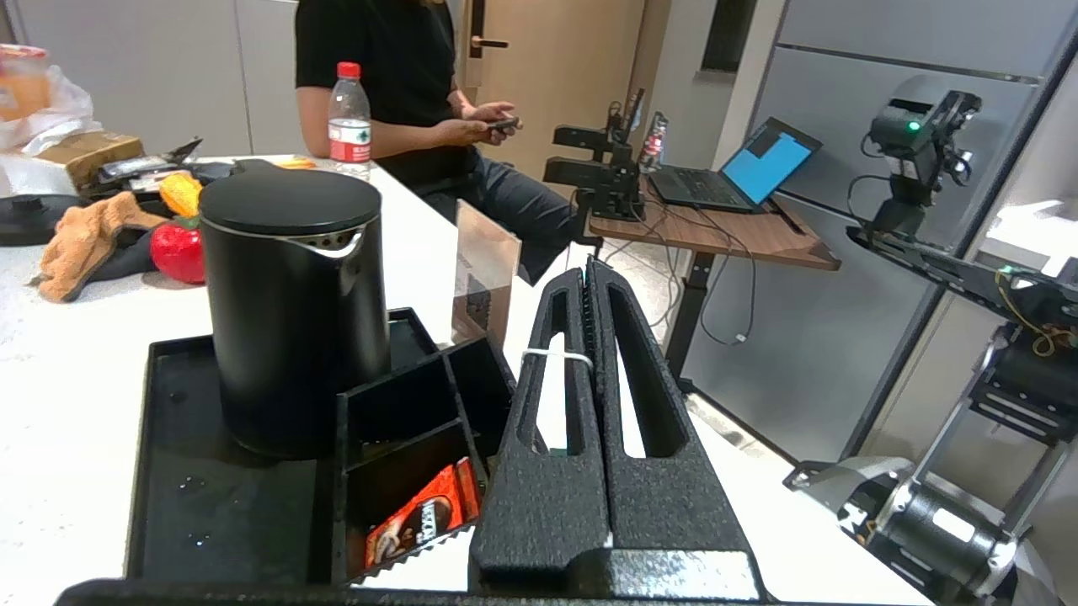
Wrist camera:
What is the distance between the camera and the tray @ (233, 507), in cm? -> 36.1 cm
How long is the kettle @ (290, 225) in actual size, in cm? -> 21.3 cm
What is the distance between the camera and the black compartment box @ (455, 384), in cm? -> 35.9 cm
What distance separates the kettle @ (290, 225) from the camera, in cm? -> 32.2 cm
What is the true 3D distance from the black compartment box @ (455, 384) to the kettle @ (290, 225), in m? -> 0.141 m
